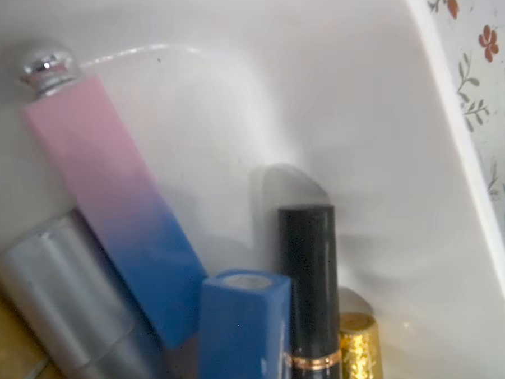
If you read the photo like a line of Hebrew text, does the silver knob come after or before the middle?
after
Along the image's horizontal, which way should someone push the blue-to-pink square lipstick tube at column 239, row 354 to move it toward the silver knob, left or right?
left
